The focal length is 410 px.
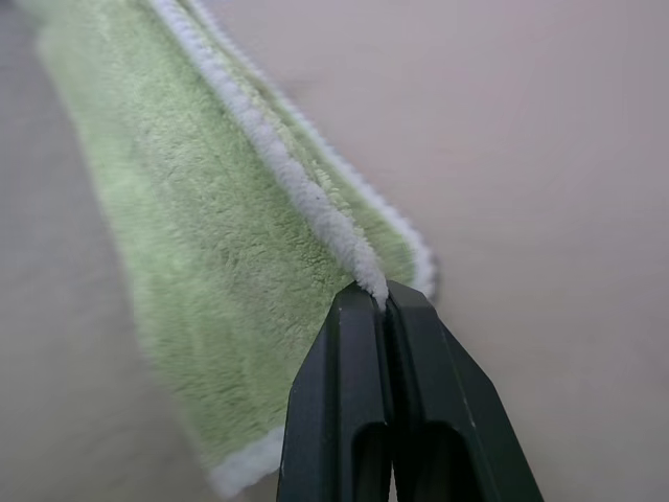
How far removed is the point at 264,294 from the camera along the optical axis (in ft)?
0.388

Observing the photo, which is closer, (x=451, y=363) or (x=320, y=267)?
(x=451, y=363)

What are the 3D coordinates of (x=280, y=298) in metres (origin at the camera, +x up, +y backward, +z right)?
(-0.013, -0.116, -0.013)

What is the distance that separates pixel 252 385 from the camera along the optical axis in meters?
0.114

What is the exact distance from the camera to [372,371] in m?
0.064

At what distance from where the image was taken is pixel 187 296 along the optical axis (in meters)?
0.131

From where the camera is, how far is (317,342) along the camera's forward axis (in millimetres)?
72

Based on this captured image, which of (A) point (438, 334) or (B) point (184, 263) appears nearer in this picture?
(A) point (438, 334)

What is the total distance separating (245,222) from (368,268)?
5.1 cm

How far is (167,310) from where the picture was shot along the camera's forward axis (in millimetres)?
133

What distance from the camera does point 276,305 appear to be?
0.116 meters

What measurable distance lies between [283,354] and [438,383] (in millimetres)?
59

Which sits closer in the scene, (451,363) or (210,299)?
(451,363)

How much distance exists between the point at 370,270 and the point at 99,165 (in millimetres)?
140

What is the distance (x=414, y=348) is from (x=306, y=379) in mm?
18

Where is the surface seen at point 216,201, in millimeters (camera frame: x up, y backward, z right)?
(16, -130, -35)

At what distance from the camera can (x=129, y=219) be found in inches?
6.01

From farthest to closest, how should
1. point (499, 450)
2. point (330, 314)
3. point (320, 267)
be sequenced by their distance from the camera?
point (320, 267) > point (330, 314) > point (499, 450)

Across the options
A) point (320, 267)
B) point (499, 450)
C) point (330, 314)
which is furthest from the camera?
point (320, 267)

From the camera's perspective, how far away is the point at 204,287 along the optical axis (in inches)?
5.07

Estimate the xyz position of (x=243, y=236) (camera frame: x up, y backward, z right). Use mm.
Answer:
(4, -123, -25)

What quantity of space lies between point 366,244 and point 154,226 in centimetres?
8.8
